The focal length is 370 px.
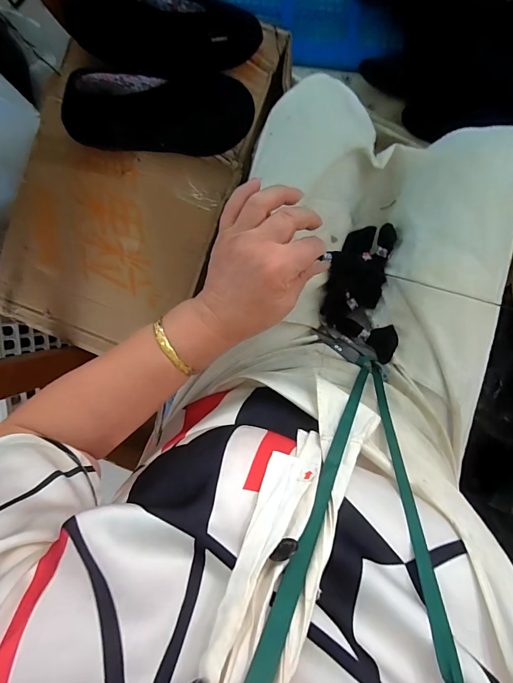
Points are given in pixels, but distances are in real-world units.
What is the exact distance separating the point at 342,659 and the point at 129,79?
0.627m

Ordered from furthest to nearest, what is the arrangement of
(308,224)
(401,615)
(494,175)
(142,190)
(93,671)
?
(142,190) > (494,175) > (308,224) > (401,615) > (93,671)

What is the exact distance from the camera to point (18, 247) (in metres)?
0.583

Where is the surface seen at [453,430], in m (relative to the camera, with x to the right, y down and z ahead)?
(0.223, 0.101, 0.420)

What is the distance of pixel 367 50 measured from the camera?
2.445 feet

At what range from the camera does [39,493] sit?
23.1 centimetres

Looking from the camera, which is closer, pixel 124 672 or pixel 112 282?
pixel 124 672

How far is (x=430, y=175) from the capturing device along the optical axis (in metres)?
0.423

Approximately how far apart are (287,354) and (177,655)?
0.957 feet

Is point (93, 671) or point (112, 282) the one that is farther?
point (112, 282)

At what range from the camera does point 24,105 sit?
75.6 cm

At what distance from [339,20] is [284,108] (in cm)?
55.9

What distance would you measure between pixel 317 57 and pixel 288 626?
936 mm

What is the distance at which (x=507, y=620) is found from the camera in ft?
0.622

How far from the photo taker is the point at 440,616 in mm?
184

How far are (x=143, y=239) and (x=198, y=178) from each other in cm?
12.6

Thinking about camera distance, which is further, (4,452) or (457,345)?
(457,345)

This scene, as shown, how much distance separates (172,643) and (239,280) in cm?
22.5

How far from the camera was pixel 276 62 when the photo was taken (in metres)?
0.548

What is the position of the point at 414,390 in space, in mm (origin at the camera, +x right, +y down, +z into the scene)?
(174, 54, 409)

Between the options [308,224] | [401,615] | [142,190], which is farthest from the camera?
[142,190]

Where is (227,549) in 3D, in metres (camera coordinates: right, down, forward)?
(-0.014, 0.099, 0.176)

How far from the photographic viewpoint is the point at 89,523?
0.183 meters
